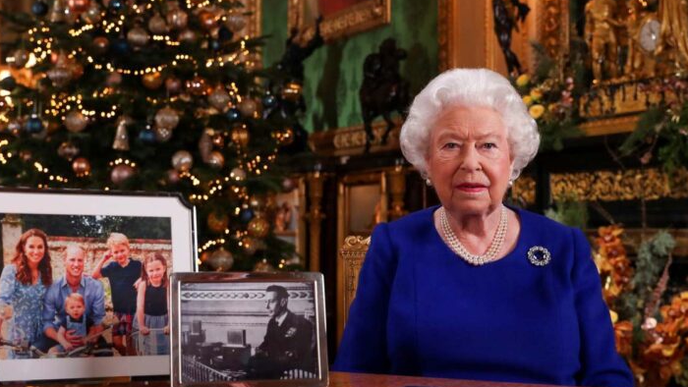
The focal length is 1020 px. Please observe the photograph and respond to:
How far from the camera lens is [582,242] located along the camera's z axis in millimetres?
2093

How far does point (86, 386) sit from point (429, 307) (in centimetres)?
70

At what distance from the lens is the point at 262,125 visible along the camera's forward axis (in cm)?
591

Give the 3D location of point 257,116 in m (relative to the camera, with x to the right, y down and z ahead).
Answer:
(-0.49, -0.44, 5.81)

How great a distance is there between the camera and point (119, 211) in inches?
64.0

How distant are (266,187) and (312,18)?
3526 millimetres

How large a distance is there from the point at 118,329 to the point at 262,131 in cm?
441

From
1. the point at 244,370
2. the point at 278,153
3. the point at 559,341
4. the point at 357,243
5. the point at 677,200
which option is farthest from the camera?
the point at 278,153

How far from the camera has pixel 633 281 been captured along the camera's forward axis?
434 centimetres

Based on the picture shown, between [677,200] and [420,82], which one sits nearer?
[677,200]

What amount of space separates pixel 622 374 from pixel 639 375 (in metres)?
2.01

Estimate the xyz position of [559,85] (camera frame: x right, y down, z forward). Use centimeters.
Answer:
(119, -59, 563)

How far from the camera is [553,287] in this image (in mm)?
1990

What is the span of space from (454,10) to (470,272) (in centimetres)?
526

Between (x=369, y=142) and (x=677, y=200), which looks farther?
(x=369, y=142)

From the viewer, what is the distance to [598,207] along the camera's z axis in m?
5.30

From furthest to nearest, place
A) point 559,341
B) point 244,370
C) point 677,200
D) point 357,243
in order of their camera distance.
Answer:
point 677,200 > point 357,243 > point 559,341 > point 244,370

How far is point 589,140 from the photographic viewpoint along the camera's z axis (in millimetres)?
5334

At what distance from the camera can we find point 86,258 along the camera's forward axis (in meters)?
1.57

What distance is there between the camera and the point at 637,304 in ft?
13.5

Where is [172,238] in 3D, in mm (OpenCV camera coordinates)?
(-275, 72, 1646)

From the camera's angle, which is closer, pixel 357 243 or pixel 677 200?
pixel 357 243

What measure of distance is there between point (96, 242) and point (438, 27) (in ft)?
19.2
